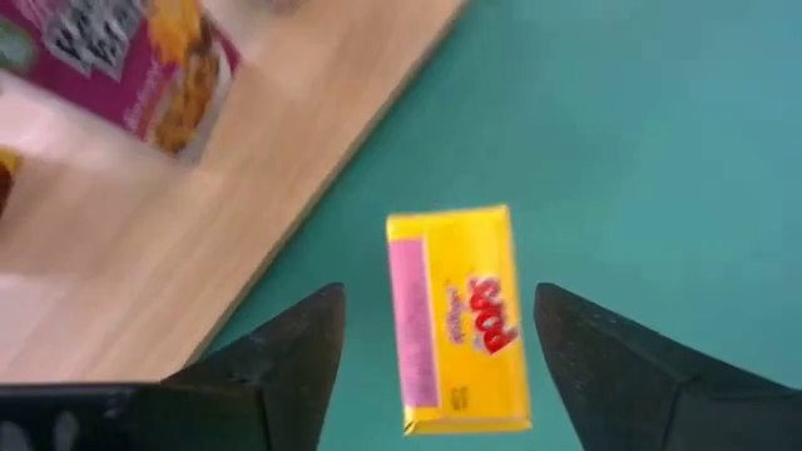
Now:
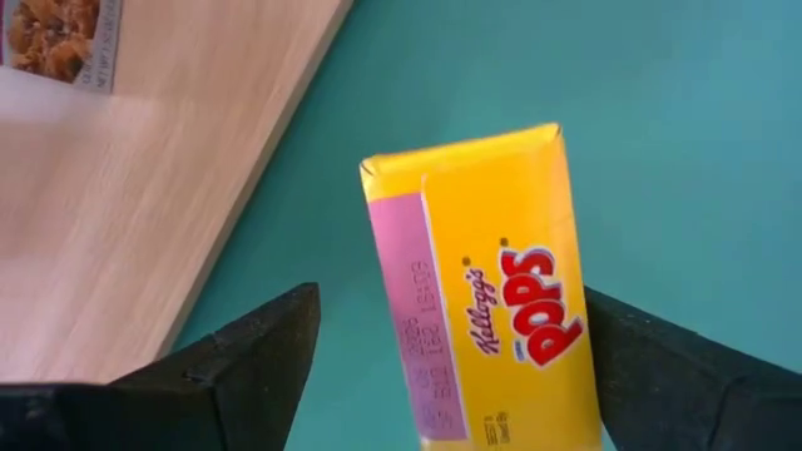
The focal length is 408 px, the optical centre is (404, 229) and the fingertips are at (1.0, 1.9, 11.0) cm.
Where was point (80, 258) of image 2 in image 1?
[141, 283]
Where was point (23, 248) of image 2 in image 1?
[98, 272]
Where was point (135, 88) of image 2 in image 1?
[214, 166]
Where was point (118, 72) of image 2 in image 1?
[204, 154]
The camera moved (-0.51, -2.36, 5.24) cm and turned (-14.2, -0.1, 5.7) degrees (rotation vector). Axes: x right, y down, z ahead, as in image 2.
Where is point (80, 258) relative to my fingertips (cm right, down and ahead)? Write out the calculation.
Match in image 1: (141, 283)
Lens distortion: small
Corrected for the turn = (141, 283) rotated by (14.2, 0.1, -5.7) degrees = (146, 207)
Shift in x = 146 − 80 = 66 px
Pixels from centre = 146 − 404 = -258 px
Depth = (focal length × move right − pixels from centre × move ahead) / shift = (408 × (-0.51) − (-258) × 5.24) / 66 = (-208.08 − (-1351.92)) / 66 = 1143.84 / 66 = 17.3 cm
Right of the camera ≈ -13.9 cm
Down from the camera ≈ 1.2 cm
Offset = (right, down, depth) − fingertips = (-13.9, 1.2, 17.3) − (1.0, 1.9, 11.0) = (-14.9, -0.7, 6.3) cm
Between the fingers? no
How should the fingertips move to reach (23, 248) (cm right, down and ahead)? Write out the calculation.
Match in image 1: (98, 272)
Lens distortion: small
Corrected for the turn = (98, 272) rotated by (14.2, 0.1, -5.7) degrees = (101, 201)
Shift in x = 101 − 23 = 78 px
Pixels from centre = 101 − 404 = -303 px
Depth = (focal length × move right − pixels from centre × move ahead) / shift = (408 × (-0.51) − (-303) × 5.24) / 78 = (-208.08 − (-1587.72)) / 78 = 1379.64 / 78 = 17.7 cm
Right of the camera ≈ -16.8 cm
Down from the camera ≈ 0.8 cm
Offset = (right, down, depth) − fingertips = (-16.8, 0.8, 17.7) − (1.0, 1.9, 11.0) = (-17.8, -1.1, 6.7) cm
Between the fingers? no
